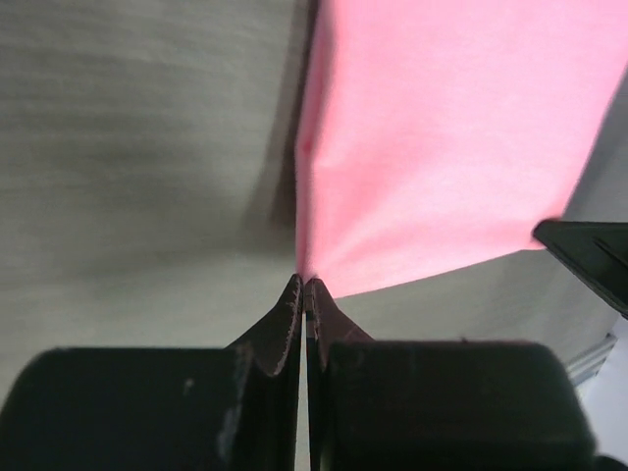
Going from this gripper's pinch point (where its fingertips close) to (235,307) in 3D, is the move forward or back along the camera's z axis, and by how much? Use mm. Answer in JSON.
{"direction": "forward", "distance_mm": 20}

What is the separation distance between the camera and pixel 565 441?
0.029 m

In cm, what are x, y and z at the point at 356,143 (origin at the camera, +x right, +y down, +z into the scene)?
(1.7, -3.8, 15.4)

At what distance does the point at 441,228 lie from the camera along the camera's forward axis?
0.666 feet

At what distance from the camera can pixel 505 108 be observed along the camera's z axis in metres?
0.194

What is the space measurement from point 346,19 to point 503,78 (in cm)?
9.4

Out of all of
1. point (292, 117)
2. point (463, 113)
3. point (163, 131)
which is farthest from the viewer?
point (463, 113)

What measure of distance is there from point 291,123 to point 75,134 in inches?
2.82

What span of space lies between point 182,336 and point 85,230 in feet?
0.198

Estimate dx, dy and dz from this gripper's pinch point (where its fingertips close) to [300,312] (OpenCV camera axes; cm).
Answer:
(-0.1, 0.5, -2.9)

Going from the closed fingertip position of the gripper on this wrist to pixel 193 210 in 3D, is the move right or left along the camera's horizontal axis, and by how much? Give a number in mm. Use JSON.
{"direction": "left", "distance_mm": 41}

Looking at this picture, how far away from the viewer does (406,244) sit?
0.191m

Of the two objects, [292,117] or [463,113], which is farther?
[463,113]

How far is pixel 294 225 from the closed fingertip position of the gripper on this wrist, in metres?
0.031

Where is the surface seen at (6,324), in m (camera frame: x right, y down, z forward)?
(-0.099, 0.028, 0.122)

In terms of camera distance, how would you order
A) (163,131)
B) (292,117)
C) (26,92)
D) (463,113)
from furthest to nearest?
(463,113) → (292,117) → (163,131) → (26,92)

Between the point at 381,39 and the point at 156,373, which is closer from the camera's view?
the point at 156,373

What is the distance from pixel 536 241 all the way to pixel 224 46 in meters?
0.254

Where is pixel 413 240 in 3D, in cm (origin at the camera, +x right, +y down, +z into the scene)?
(4.9, 0.2, 19.3)

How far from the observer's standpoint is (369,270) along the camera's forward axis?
18.2cm

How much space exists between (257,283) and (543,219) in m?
0.213

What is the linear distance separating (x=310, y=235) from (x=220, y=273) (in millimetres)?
40

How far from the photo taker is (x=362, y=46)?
0.138 m

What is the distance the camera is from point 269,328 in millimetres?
95

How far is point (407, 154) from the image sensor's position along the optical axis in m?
0.170

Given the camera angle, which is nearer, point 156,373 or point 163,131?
point 156,373

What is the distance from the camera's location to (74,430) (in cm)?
2.9
